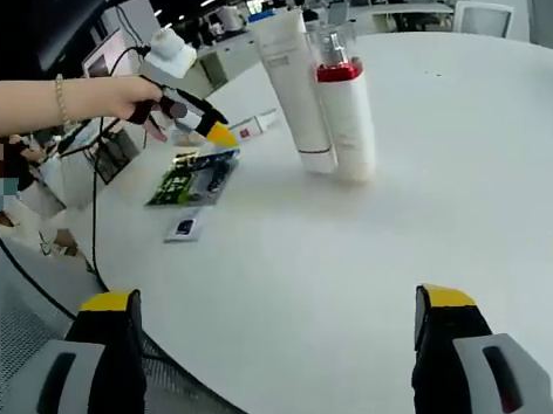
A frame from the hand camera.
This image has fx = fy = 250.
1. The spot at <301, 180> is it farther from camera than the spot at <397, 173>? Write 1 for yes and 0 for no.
1
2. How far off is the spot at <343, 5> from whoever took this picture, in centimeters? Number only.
148.5
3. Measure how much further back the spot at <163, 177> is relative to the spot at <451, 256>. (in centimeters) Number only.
27.7
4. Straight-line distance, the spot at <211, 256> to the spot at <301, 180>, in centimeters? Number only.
14.0
